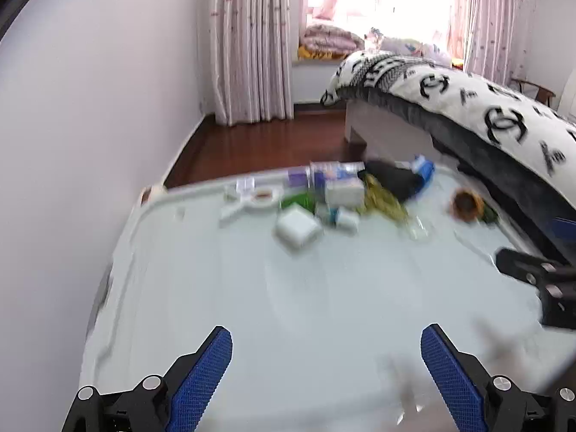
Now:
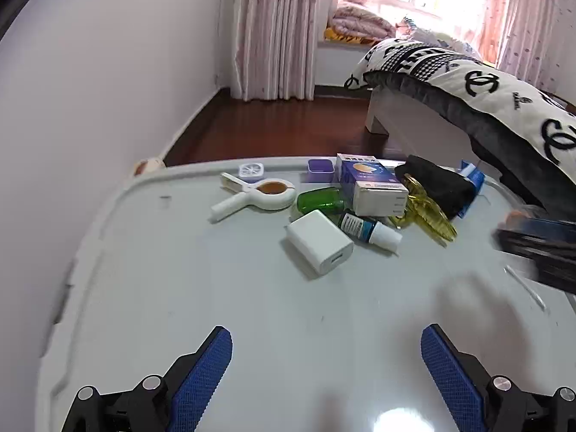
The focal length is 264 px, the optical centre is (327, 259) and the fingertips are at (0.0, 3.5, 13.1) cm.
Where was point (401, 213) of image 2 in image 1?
[361, 204]
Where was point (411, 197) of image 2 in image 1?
[369, 191]
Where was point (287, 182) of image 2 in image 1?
[272, 190]
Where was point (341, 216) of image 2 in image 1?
[315, 210]
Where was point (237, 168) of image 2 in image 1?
[233, 183]
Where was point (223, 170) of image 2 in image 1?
[222, 187]
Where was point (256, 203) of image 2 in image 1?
[251, 207]
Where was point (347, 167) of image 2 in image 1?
[318, 174]
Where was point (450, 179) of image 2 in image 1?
[400, 173]
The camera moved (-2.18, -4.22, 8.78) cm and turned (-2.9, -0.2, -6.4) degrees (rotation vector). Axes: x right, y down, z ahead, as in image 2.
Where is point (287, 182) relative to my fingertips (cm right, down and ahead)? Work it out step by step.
Match in image 1: (272, 190)
Lens distortion: too large to triangulate
Depth by eye ≈ 28.1 cm
Right of the camera ≈ -4.5 cm
Down from the camera ≈ -8.4 cm
From the fingertips = (right, down, depth) - fingertips = (-4.5, -8.4, 28.1) - (0.0, 3.5, 13.1) = (-4.5, -11.9, 15.0) cm
Between the fingers? no
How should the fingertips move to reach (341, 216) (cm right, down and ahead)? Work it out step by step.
Match in image 1: (315, 210)
Lens distortion: small
Corrected for the turn = (315, 210) rotated by (2.9, 0.2, 6.4) degrees = (322, 195)
Shift in y = 195 - 216 = -21 px
Pixels from centre = 195 - 259 = -64 px
Depth = (focal length × move down - pixels from centre × move ahead) / shift = (264 × (-4.22) - (-64) × 8.78) / (-21) = (-1114.08 - (-561.92)) / (-21) = -552.16 / (-21) = 26.3 cm
Right of the camera = (x - centre x) × depth / focal length = (341 - 327) × 26.3 / 264 = 1.4 cm
Down from the camera = (y - centre y) × depth / focal length = (216 - 259) × 26.3 / 264 = -4.3 cm
From the fingertips = (right, down, depth) - fingertips = (1.4, -4.3, 26.3) - (0.0, 3.5, 13.1) = (1.4, -7.8, 13.2) cm
Between the fingers? no
